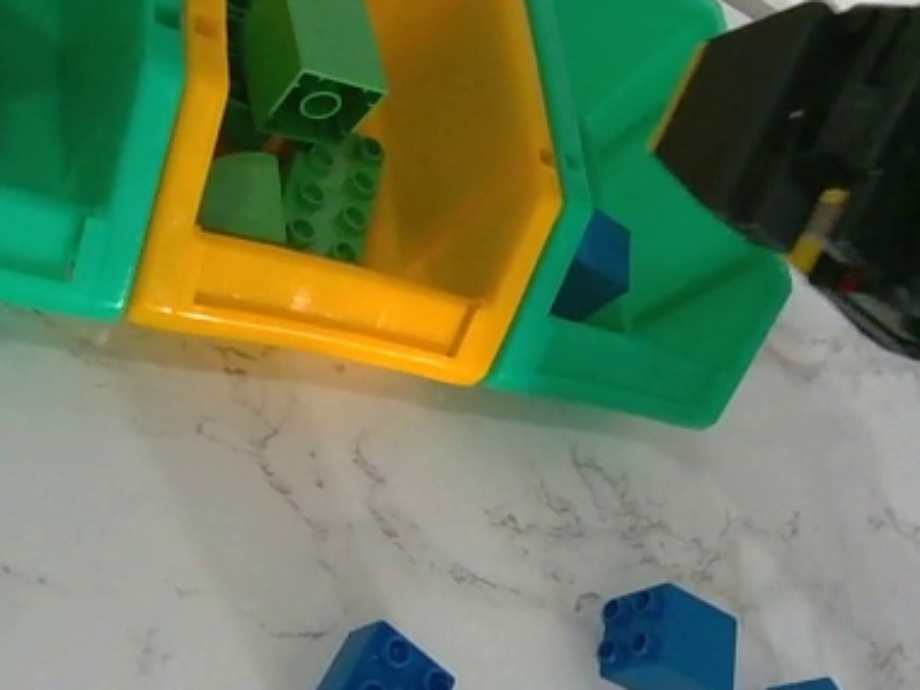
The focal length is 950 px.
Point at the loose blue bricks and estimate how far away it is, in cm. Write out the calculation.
Position in the image: (667, 642)
Edges: (599, 646), (737, 646)
Size in pixels = 737 - 599 = 138 px
Real size ≈ 5.1 cm
Depth = focal length * real size / size in pixels = 950 * 5.1 / 138 = 35.1 cm
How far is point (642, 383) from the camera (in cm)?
35.6
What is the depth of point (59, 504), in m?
0.257
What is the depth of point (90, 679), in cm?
24.8
